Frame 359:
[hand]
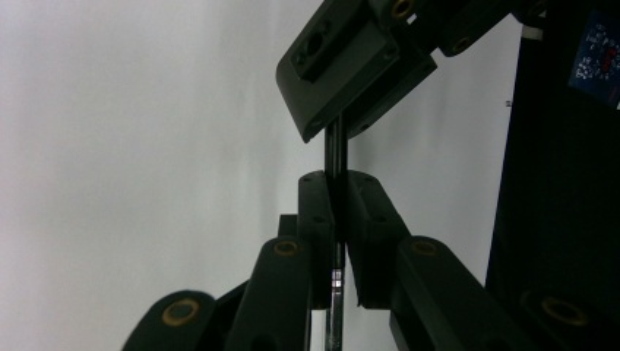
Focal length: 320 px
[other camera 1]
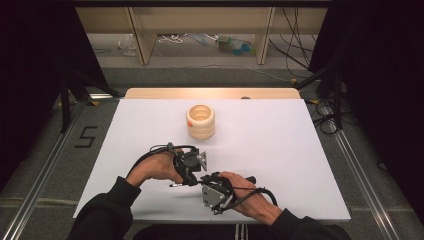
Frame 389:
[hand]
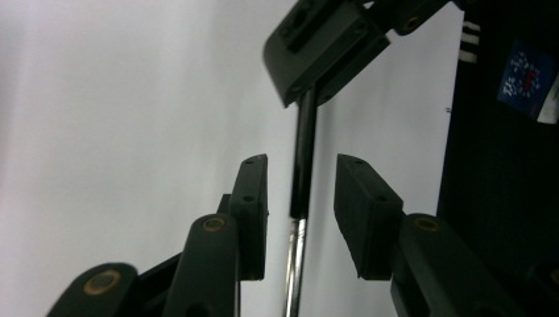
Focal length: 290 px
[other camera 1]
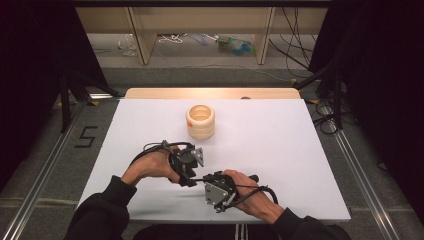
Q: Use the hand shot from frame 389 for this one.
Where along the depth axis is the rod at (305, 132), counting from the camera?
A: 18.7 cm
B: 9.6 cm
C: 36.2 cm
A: B
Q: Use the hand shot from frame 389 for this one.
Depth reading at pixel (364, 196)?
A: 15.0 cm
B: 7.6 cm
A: B
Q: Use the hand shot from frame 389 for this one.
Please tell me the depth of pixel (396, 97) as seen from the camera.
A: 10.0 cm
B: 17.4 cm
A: B
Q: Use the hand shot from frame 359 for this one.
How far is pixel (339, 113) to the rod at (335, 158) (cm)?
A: 1.3 cm
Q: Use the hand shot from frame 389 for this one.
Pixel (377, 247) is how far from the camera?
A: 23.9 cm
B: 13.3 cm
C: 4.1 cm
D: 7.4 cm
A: D
